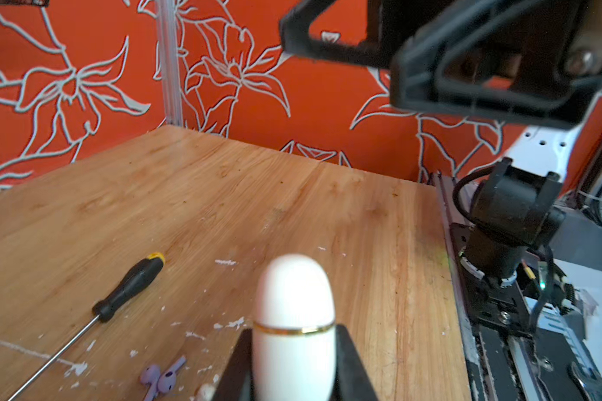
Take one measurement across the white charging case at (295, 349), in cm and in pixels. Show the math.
Physical span ≈ 2.0 cm
Edge pixels: (252, 349), (336, 349)
Span in the image = 336 − 252 = 84 px
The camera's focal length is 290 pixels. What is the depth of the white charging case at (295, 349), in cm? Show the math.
Depth = focal length × physical span / span in the image = 290 × 2.0 / 84 = 6.9 cm
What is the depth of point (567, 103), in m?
0.10
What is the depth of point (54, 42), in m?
0.55
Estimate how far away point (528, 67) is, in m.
0.11
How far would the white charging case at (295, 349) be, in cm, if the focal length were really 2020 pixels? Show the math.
Depth = focal length × physical span / span in the image = 2020 × 2.0 / 84 = 48.1 cm
